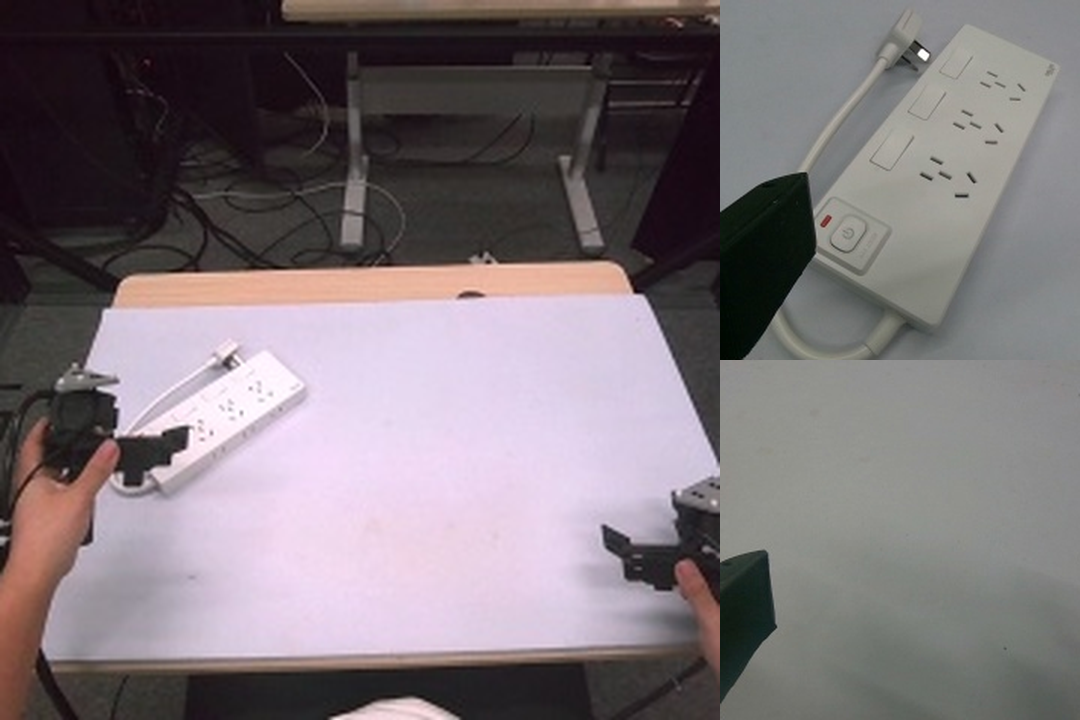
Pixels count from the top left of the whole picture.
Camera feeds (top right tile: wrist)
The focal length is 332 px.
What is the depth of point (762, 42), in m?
0.258
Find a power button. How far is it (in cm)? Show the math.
Pixel: (850, 234)
Opposite edges: (838, 250), (858, 219)
Apparent size = √((858 - 838)² + (250 - 219)²) = 37 px
Actual size ≈ 1.8 cm
Depth = focal length × actual size / apparent size = 332 × 1.8 / 37 = 16.2 cm
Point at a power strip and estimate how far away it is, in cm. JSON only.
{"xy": [951, 167], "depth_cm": 19.7}
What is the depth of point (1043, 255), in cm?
20.4
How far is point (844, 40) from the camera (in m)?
0.271
